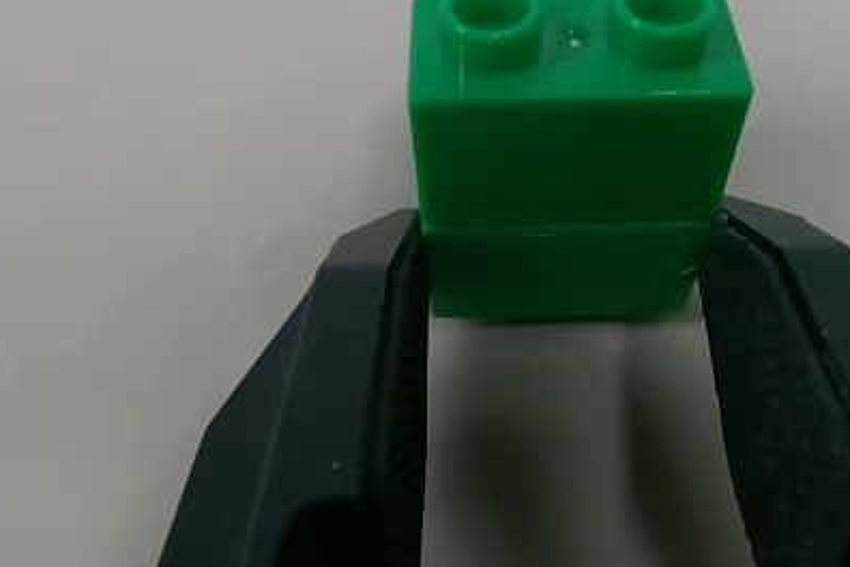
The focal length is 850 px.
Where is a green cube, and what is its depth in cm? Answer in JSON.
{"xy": [572, 110], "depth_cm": 8.0}
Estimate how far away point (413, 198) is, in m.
0.115
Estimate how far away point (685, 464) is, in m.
0.097
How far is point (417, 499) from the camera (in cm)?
8.1
